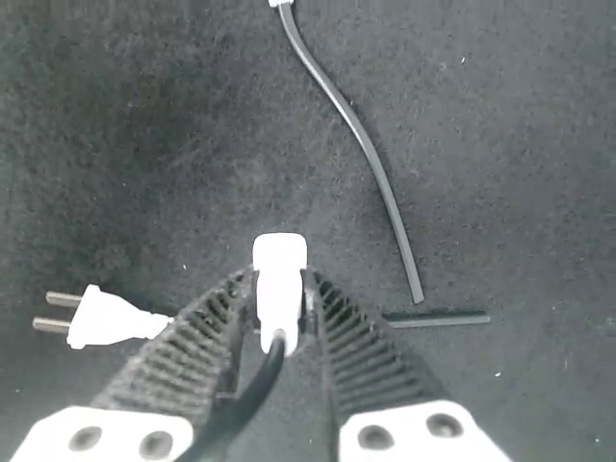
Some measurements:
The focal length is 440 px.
What's the 3D distance the two-prong plug at <97, 326> to point <206, 64>? Measure in millimeters. Write numbers in words.
one hundred twelve millimetres
Straight-line distance, point <556, 424> to point <566, 286>? Measure in millimeters. Write numbers in words.
sixty-four millimetres
Depth estimate for point <257, 66>, please. Measure in millimeters. Write numbers in words.
one hundred sixty-six millimetres
How far into the scene is point <556, 424>, counting from the camera? Measure in millimeters. Write numbers in words.
one hundred ninety-three millimetres
How far away does the two-prong plug at <97, 326> sit from the point where this was shot? Measure in millimeters. Write numbers in words.
one hundred seventy-seven millimetres
I want to know how far point <29, 192> is from the camera. Measure in millimeters. Write numbers in words.
one hundred seventy-eight millimetres
What's the z-distance of point <532, 231> from the camera? Measure in millimeters. Write numbers in words.
one hundred seventy-seven millimetres
